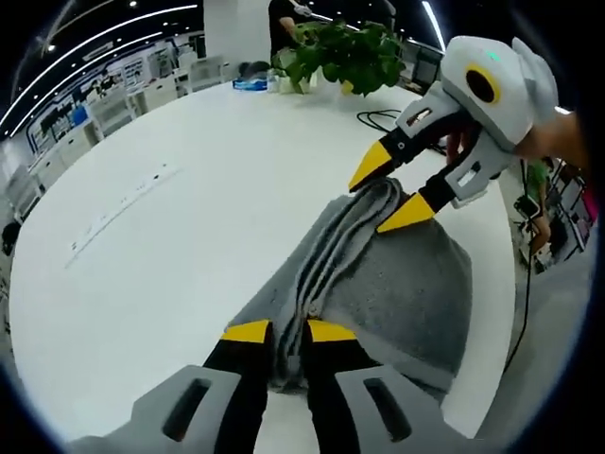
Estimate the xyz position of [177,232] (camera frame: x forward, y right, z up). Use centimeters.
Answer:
(20.5, -13.9, -0.2)

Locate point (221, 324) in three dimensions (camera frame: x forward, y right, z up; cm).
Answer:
(14.9, -6.3, -8.0)

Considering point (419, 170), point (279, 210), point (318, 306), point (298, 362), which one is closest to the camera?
point (298, 362)

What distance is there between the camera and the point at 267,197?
243 mm

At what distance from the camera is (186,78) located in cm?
160.1

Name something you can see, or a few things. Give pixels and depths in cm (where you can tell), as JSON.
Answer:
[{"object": "person", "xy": [284, 14]}, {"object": "potted plant", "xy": [345, 57]}, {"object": "grey towel", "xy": [406, 284], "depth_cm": 13.8}, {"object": "black cable", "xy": [378, 118]}, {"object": "white table", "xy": [161, 189], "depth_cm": 25.0}]

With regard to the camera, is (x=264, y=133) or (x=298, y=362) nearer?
(x=298, y=362)

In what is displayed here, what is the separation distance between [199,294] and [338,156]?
0.930 ft

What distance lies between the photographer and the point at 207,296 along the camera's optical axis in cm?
16.4

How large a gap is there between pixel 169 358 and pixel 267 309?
0.109 metres

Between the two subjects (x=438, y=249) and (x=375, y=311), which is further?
(x=438, y=249)

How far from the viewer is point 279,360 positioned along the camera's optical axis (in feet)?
0.334

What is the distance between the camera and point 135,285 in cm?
15.9

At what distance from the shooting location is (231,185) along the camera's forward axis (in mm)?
255

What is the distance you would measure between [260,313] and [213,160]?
26.4cm

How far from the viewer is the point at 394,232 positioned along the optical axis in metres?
0.160

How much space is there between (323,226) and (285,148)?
20.7 cm

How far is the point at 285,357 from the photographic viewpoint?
103mm
